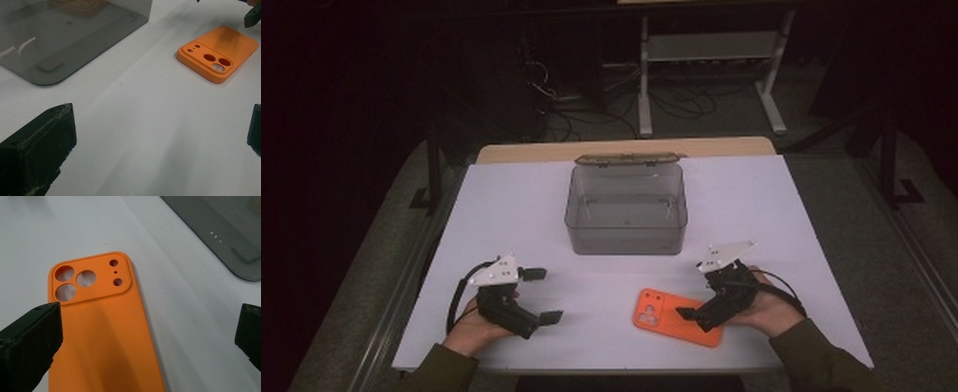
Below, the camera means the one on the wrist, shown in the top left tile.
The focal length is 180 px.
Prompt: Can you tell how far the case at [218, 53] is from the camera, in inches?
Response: 9.2 inches

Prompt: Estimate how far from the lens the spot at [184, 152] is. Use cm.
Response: 14.7 centimetres

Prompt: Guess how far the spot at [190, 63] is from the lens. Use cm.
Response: 22.3 centimetres

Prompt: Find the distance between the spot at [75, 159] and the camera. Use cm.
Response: 13.6 centimetres

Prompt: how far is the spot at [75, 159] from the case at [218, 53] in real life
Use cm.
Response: 21.8 centimetres

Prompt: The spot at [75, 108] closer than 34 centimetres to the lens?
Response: yes

